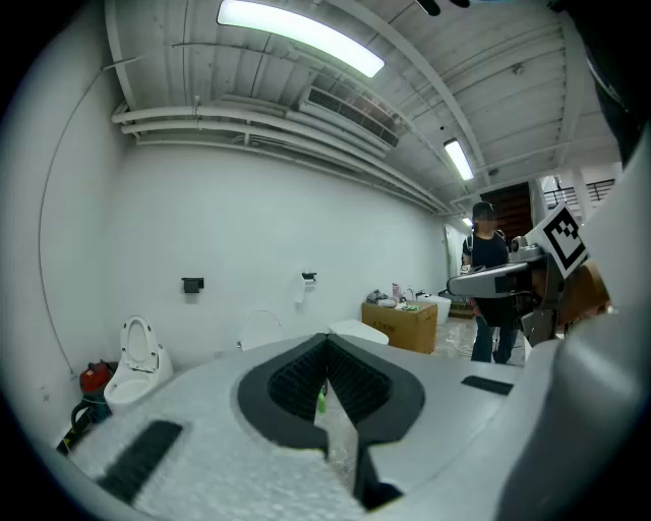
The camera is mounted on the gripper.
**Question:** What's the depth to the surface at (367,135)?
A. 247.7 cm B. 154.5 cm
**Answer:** B.

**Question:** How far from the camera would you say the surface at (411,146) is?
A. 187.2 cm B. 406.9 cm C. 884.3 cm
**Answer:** A.

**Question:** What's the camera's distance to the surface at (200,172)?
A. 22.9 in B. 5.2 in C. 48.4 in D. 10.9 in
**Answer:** C.

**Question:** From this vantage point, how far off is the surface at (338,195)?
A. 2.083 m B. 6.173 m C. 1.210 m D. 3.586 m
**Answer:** A.

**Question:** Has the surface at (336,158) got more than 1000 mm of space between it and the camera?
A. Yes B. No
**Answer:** A.

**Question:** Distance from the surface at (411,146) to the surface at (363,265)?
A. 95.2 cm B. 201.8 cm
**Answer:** B.

